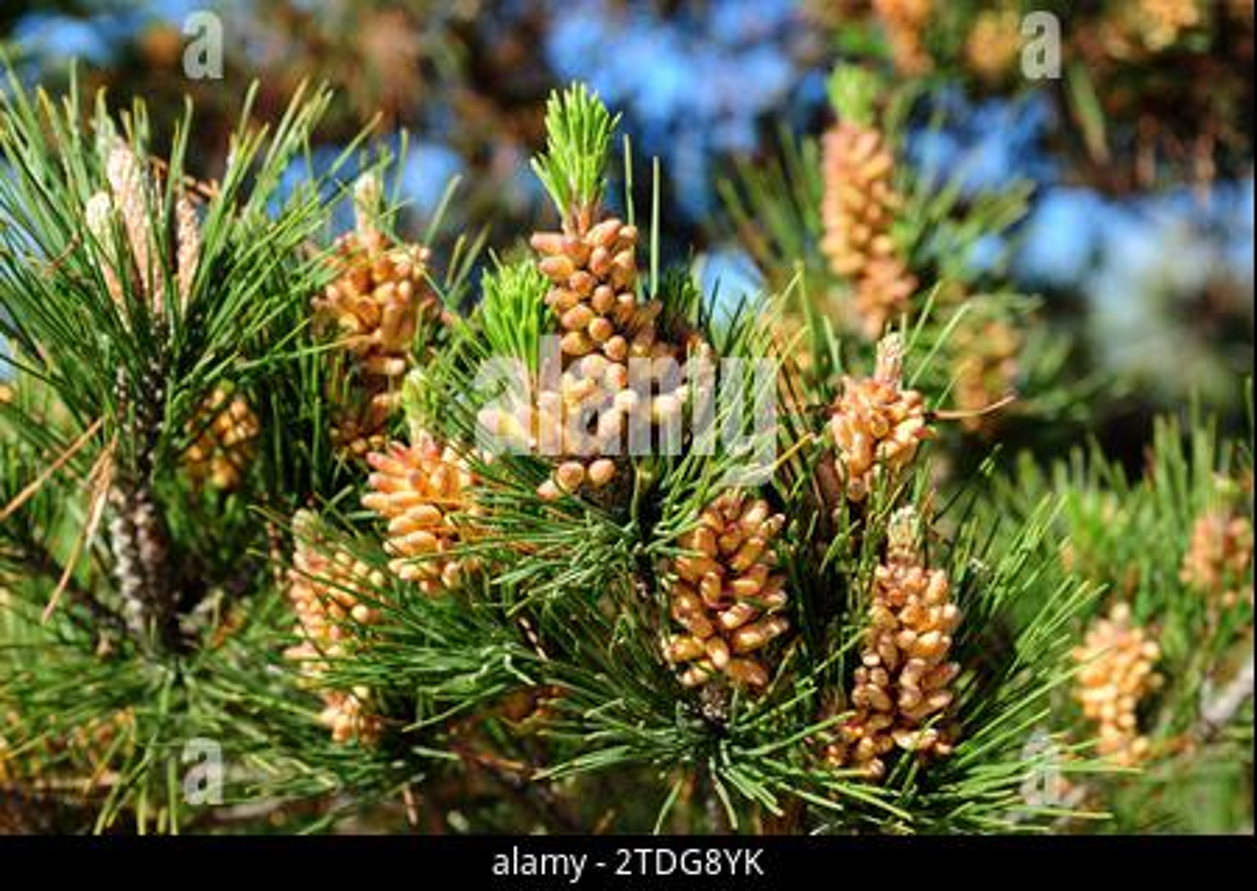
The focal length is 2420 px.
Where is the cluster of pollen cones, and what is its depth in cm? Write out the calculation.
Position in the image: (727, 593)
Edge pixels: (716, 677), (738, 495)
Size in pixels = √((738 − 716)² + (677 − 495)²) = 183 px
Physical size ≈ 4.5 cm
Depth = focal length × physical size / size in pixels = 2420 × 4.5 / 183 = 59.5 cm
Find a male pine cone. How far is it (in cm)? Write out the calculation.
Position in the image: (599, 353)
Edge pixels: (599, 222), (599, 487)
Size in pixels = 487 − 222 = 265 px
Physical size ≈ 6.3 cm
Depth = focal length × physical size / size in pixels = 2420 × 6.3 / 265 = 57.5 cm
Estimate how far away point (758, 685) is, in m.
0.617
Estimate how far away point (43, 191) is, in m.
0.641
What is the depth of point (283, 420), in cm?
68.0
